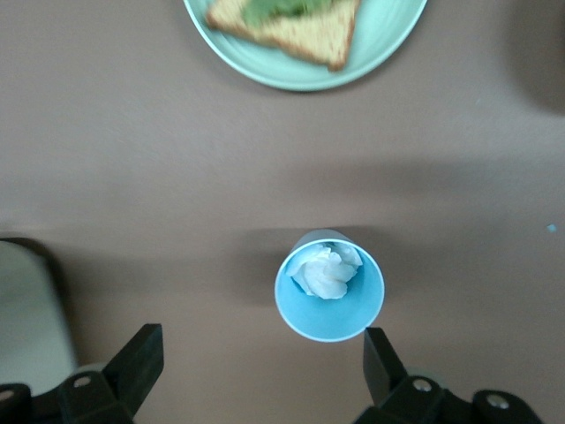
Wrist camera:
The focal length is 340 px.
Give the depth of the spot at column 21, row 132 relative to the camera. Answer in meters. It's about 0.317 metres away.
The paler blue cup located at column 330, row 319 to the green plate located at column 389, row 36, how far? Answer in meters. Straight line: 0.232 metres.
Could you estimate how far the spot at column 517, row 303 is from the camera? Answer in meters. I'd estimate 0.321 metres.
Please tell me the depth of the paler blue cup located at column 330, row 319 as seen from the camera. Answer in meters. Around 0.275 metres.
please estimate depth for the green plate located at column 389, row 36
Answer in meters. Close to 0.273 metres.
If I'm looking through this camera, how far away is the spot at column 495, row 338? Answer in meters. It's 0.329 metres away.
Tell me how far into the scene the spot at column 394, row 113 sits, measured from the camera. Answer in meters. It's about 0.297 metres away.
